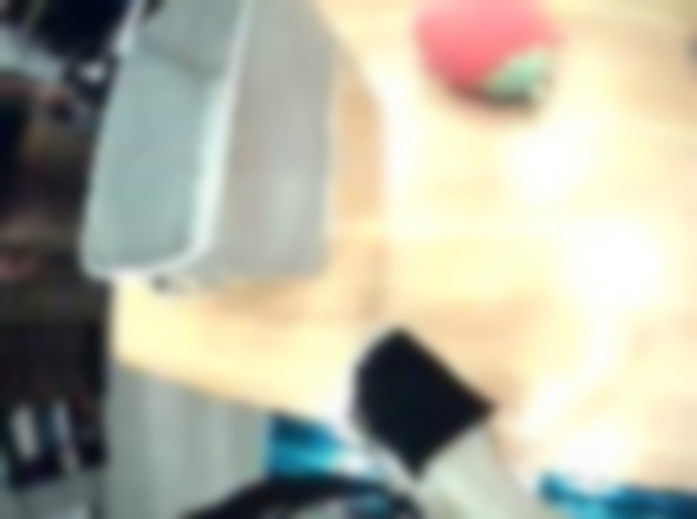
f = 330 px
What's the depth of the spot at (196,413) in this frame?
1401 mm
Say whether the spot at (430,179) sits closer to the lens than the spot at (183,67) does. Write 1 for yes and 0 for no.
1
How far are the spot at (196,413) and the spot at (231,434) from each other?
261 mm
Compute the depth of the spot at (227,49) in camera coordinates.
420 mm
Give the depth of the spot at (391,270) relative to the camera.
321 mm
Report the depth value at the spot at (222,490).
1262 mm
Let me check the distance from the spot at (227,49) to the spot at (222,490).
1733 mm
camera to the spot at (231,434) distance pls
1285 mm
